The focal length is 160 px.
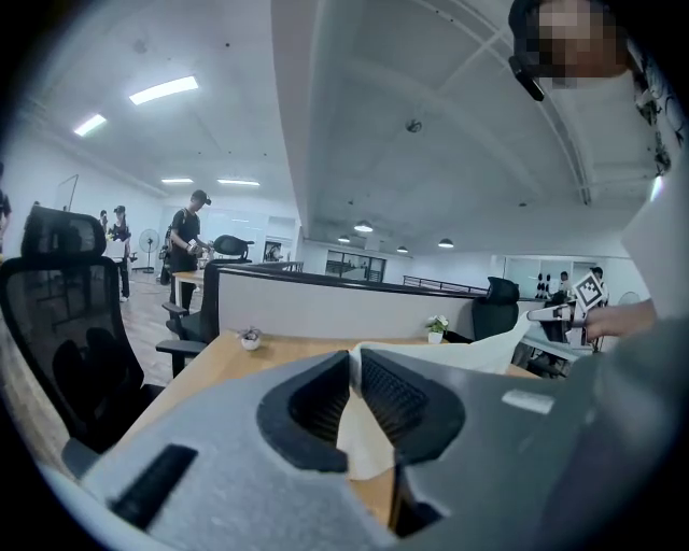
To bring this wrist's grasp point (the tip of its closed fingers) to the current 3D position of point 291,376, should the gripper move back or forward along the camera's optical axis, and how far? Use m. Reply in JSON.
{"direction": "back", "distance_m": 0.039}

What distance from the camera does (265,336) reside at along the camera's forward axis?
0.595m

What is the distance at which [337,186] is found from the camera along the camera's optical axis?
4.598 m

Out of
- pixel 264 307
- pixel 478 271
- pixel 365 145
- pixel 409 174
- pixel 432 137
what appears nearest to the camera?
pixel 264 307

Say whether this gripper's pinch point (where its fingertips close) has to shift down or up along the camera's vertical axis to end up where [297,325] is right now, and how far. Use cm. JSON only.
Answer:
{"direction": "down", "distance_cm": 17.5}

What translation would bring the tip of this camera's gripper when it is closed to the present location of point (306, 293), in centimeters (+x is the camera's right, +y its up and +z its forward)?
(-19.0, -3.4, 54.4)

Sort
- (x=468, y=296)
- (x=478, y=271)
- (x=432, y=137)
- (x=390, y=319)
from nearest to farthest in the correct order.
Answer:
(x=390, y=319) → (x=468, y=296) → (x=432, y=137) → (x=478, y=271)

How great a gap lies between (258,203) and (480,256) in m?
7.776

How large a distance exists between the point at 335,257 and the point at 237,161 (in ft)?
15.248

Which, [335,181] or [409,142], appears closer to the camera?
[409,142]

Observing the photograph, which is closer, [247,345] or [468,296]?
[247,345]

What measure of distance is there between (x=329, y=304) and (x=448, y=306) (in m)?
0.694

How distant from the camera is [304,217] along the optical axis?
3996 millimetres

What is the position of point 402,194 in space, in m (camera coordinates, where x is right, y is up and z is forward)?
(1.553, 2.347, 4.498)

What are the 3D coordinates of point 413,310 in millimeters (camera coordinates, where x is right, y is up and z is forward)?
(330, -200, 800)

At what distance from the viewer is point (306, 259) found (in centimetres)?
626.1

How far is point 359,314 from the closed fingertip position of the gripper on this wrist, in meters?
0.628

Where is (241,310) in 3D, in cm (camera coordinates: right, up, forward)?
(-44.8, -15.9, 58.8)

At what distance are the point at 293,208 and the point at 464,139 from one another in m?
4.757

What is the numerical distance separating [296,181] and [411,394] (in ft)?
8.310

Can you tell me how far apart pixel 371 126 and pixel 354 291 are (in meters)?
3.108

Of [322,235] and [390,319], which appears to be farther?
[322,235]

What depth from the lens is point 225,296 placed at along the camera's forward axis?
567mm

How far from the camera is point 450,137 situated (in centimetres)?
209.8

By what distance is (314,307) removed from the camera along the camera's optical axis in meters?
0.667

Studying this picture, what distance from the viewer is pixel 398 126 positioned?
2.175 m

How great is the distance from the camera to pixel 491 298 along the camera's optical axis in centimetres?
81.8
